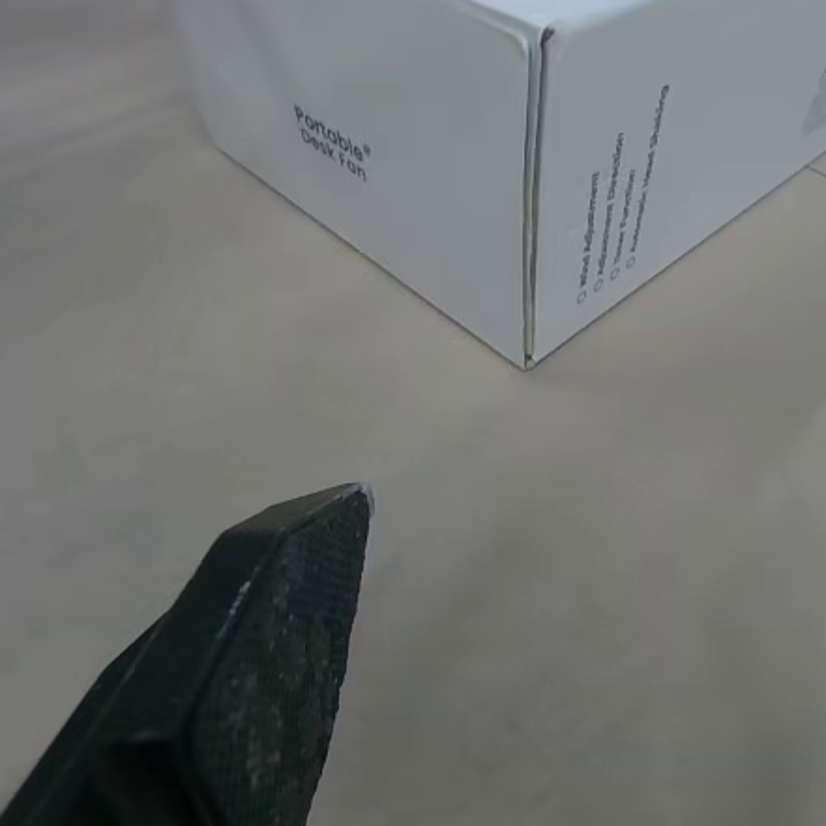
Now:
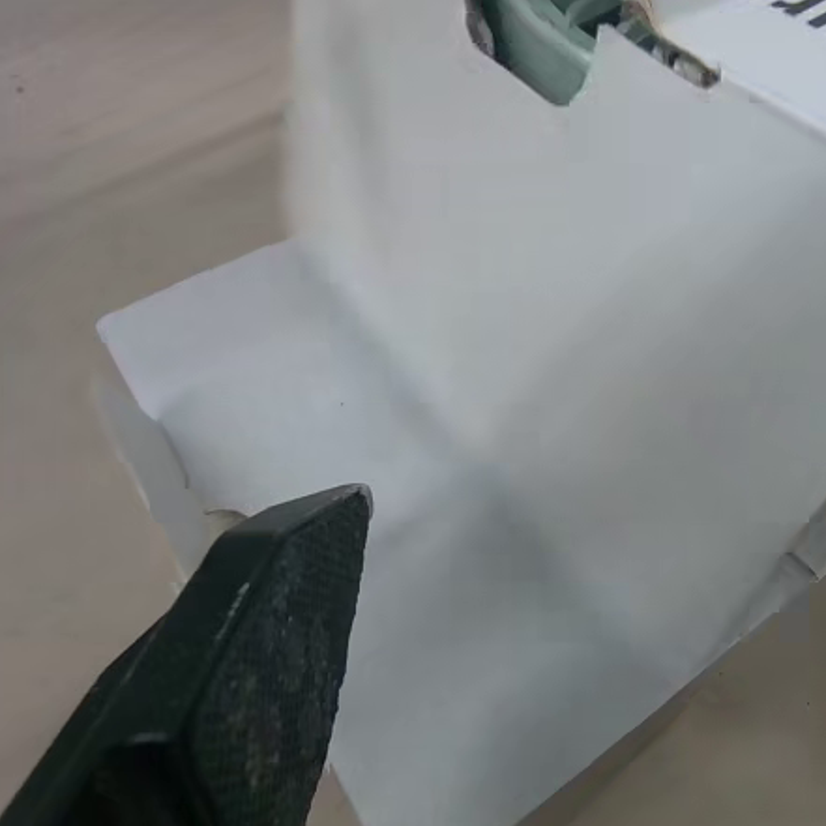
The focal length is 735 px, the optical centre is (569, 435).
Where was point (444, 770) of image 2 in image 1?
hidden
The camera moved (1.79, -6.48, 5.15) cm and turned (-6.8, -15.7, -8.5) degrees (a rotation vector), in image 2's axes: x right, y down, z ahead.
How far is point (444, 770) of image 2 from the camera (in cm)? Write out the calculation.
In image 1: hidden, so can't triangulate
Estimated depth ≈ 12.0 cm
